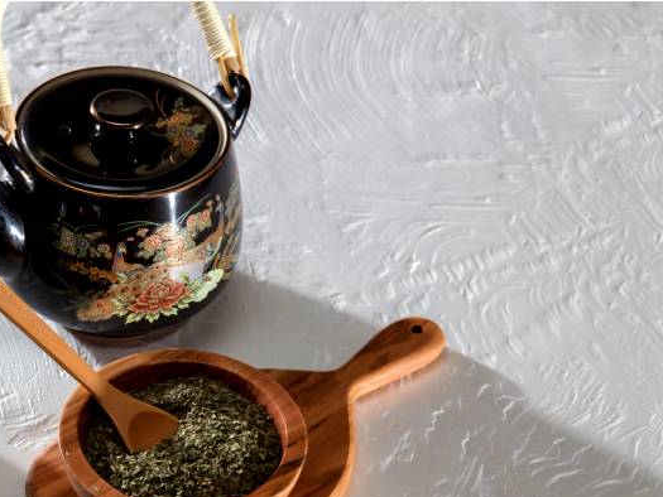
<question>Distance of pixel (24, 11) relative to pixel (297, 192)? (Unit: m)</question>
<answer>0.216m</answer>
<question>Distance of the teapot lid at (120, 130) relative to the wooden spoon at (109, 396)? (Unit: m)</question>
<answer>0.118m</answer>
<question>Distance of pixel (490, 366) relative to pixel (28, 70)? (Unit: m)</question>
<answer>0.324m</answer>
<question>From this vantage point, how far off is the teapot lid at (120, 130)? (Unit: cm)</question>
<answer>87.6cm</answer>
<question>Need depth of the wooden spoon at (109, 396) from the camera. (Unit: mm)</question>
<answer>867mm</answer>
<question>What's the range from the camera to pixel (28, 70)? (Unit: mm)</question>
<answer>1114mm</answer>
